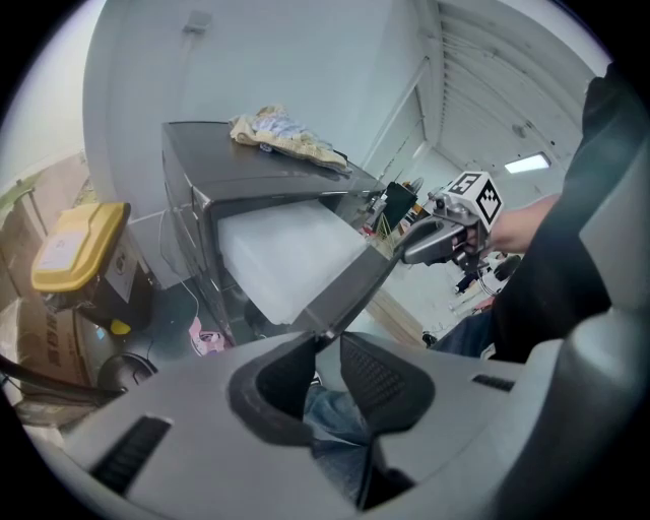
Range to the spot at (419, 339)?
Approximately 153 centimetres
Which object, the spot at (420, 161) or the spot at (186, 207), has more distance to the camera?
The spot at (420, 161)
What's the spatial distance between the spot at (465, 305) and the spot at (420, 161)?
Approximately 400 centimetres
How much is the distance from the spot at (419, 339) to the spot at (186, 207)?
Approximately 216 centimetres
how much deeper in the frame is the spot at (401, 171) than the spot at (293, 195)
Approximately 365 centimetres
Find the distance between the spot at (407, 285) and the camera.
Approximately 228 centimetres
